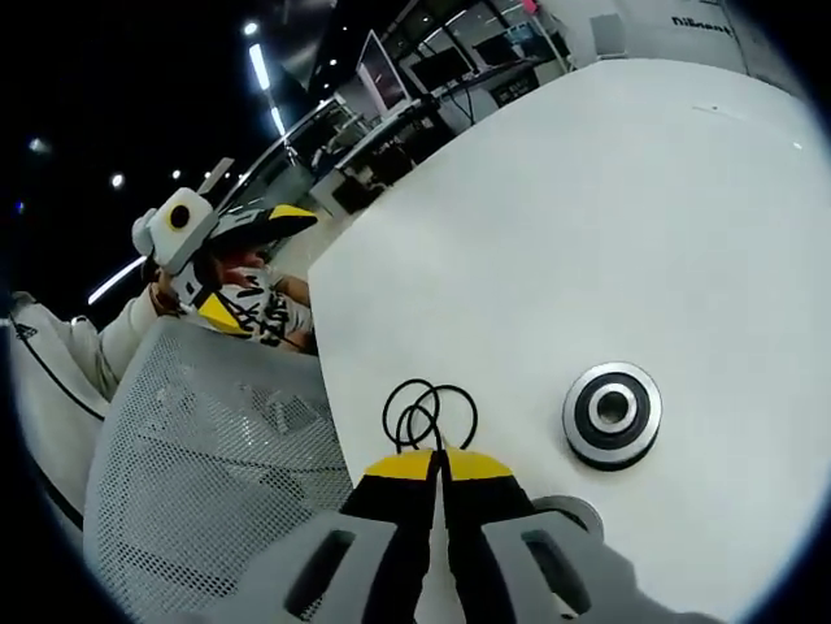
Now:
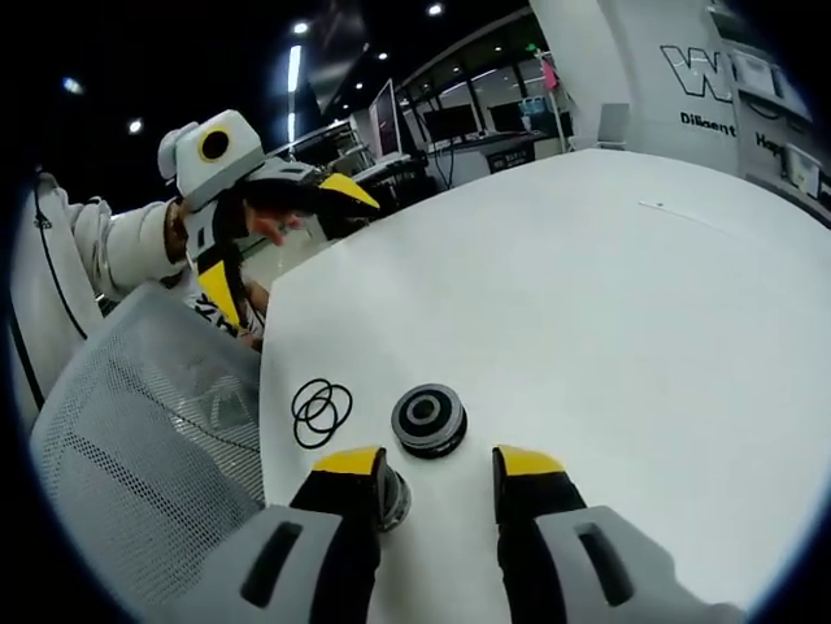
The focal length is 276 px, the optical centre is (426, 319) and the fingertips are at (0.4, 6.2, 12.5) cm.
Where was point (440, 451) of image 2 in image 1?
[628, 463]
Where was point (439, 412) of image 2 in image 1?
[635, 415]
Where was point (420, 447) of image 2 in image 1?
[606, 460]
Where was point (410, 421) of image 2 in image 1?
[596, 428]
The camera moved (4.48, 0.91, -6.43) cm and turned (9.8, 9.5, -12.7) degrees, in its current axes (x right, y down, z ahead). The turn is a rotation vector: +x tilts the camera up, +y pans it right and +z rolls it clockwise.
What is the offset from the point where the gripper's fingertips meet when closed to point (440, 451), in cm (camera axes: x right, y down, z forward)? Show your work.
In image 1: (628, 463)
Lens distortion: too large to triangulate
Depth ≈ 13.7 cm
Right of the camera ≈ 0.7 cm
Down from the camera ≈ 7.2 cm
Offset = (right, down, depth) - fingertips = (0.7, 7.2, 13.7) - (0.4, 6.2, 12.5) = (0.3, 1.0, 1.2) cm
Would the fingertips close on that exact spot? maybe
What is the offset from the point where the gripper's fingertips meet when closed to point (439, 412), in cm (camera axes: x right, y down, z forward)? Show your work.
In image 1: (635, 415)
Lens distortion: too large to triangulate
Depth ≈ 14.2 cm
Right of the camera ≈ 0.7 cm
Down from the camera ≈ 5.0 cm
Offset = (right, down, depth) - fingertips = (0.7, 5.0, 14.2) - (0.4, 6.2, 12.5) = (0.3, -1.2, 1.7) cm
Would the fingertips close on that exact spot? no
